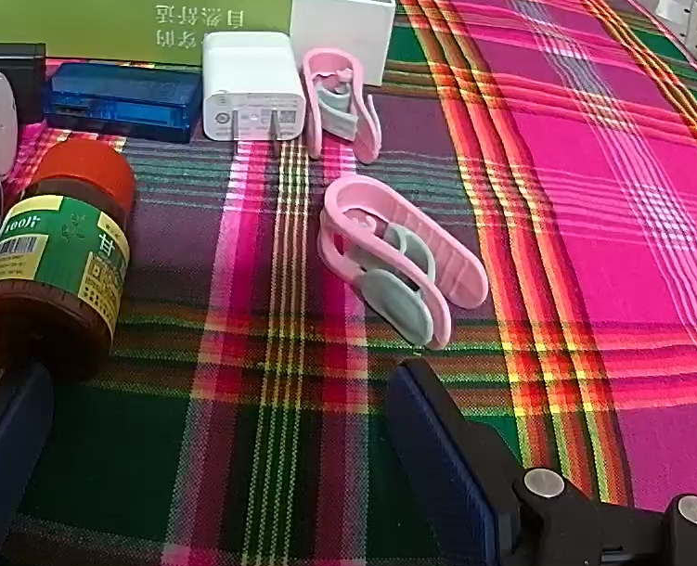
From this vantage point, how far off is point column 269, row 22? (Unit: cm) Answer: 18.9 cm.
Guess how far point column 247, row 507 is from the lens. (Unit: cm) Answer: 10.8 cm.
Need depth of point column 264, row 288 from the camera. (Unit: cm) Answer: 14.4 cm.
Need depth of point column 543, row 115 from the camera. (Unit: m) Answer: 0.221 m.
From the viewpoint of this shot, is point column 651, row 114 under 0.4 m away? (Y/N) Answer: Y.
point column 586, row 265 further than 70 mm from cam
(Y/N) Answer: Y.
